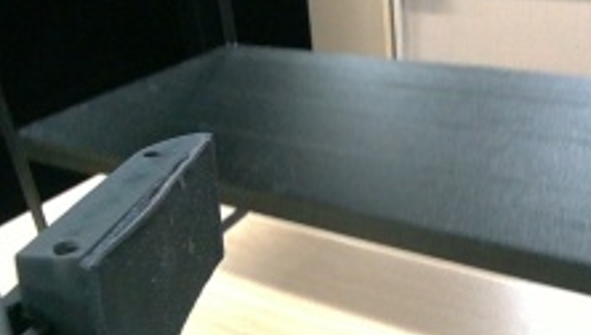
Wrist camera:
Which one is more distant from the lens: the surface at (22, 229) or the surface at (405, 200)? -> The surface at (22, 229)
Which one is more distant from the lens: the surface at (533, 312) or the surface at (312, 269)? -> The surface at (312, 269)
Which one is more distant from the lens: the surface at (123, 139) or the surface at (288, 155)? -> The surface at (123, 139)
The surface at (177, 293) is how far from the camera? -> 0.089 m
